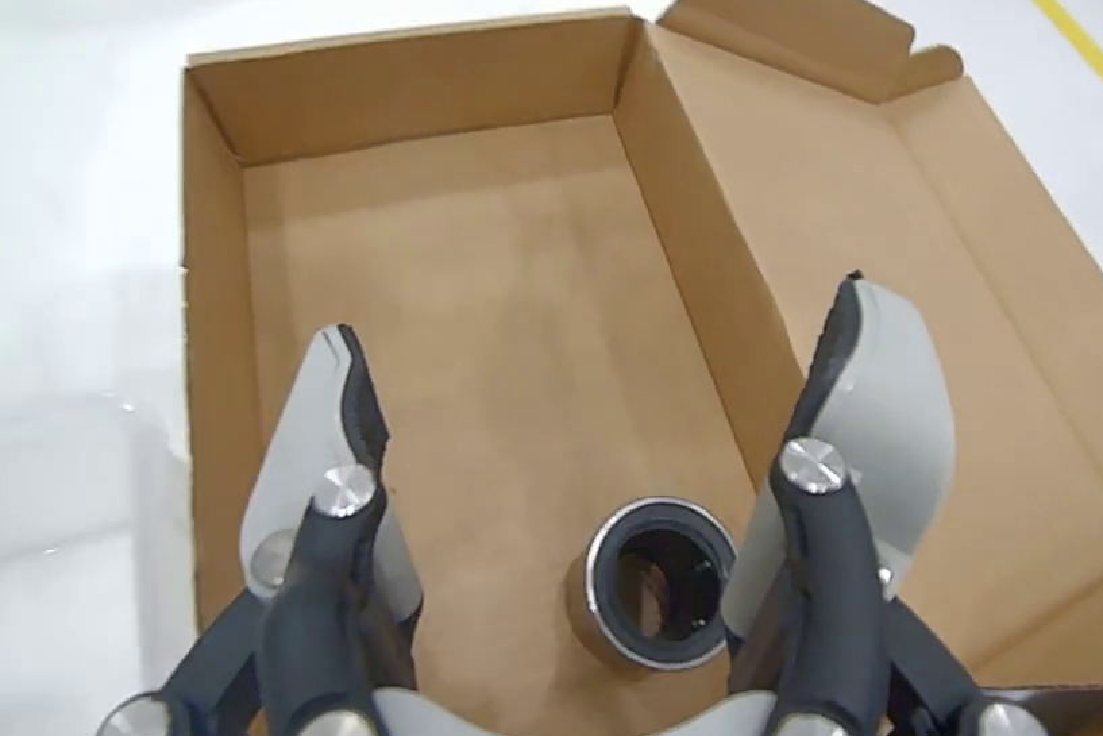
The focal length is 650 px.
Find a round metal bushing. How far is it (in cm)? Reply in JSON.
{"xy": [647, 584], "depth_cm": 24.6}
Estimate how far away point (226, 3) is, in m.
0.385
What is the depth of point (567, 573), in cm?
26.3
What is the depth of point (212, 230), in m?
0.270
